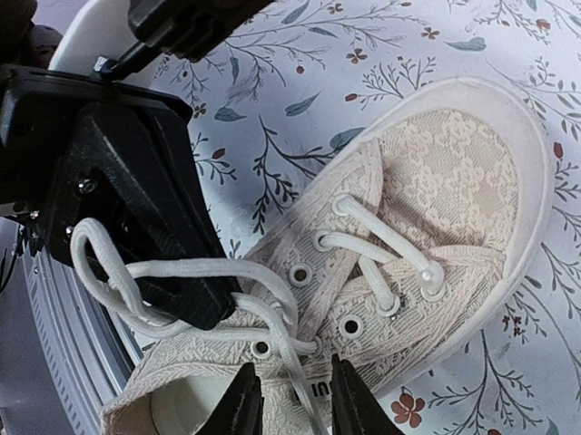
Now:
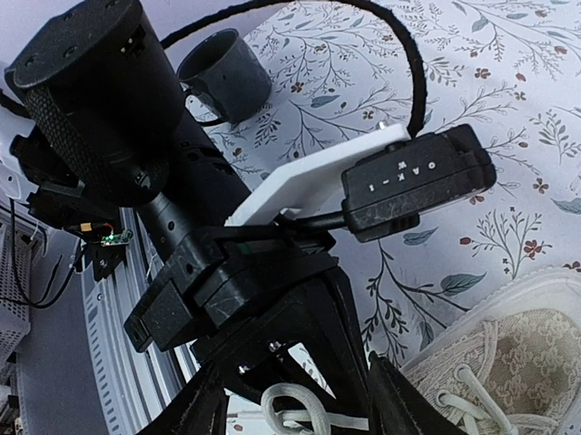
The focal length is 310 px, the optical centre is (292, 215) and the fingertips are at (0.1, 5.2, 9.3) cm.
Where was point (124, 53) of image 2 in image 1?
out of view
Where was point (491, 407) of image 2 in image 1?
[392, 240]
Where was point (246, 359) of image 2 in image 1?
[66, 212]
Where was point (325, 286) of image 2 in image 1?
[135, 113]
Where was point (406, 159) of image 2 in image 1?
out of view
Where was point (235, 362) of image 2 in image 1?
[60, 221]
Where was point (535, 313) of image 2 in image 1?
[423, 118]
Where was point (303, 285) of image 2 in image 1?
[97, 104]
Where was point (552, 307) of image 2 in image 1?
[443, 106]
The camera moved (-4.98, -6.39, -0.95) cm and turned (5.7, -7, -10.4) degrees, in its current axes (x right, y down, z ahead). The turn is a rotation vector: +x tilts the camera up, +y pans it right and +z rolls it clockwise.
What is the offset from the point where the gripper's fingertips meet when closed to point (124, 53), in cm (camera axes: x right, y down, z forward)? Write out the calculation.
Match in image 1: out of view, so can't triangulate
Depth by eye ≈ 8.4 cm
Right of the camera ≈ -5.7 cm
Down from the camera ≈ -5.5 cm
From the fingertips = (right, down, depth) - fingertips = (-5.7, -5.5, 8.4) - (0.1, 5.2, 9.3) = (-5.8, -10.7, -0.9) cm
Between the fingers? no
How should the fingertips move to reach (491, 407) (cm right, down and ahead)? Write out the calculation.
Match in image 1: (392, 240)
Lens distortion: too large to triangulate
Depth by eye ≈ 10.2 cm
Right of the camera ≈ 9.1 cm
Down from the camera ≈ 8.8 cm
From the fingertips = (right, down, depth) - fingertips = (9.1, 8.8, 10.2) - (0.1, 5.2, 9.3) = (9.0, 3.6, 0.9) cm
Between the fingers? no
